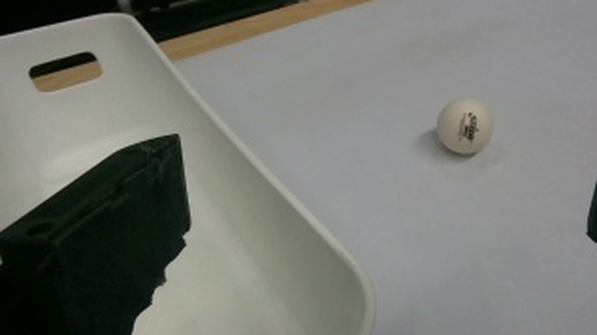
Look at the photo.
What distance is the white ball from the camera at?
Around 27.8 centimeters.
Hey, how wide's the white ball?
Around 3.7 centimeters.
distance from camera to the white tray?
Around 21.4 centimeters.
